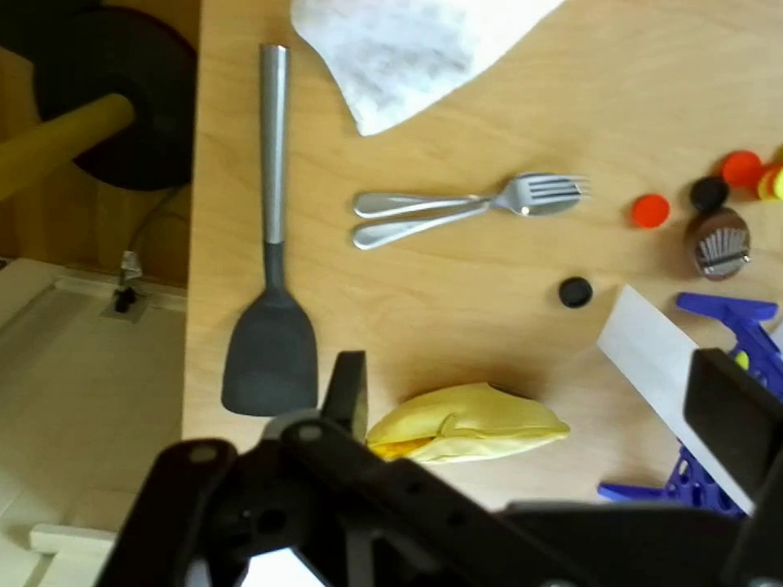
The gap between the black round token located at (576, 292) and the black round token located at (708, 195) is 11.2 centimeters.
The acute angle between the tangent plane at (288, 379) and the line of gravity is 70 degrees.
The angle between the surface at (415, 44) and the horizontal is 55 degrees.
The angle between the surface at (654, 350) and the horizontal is 75 degrees.
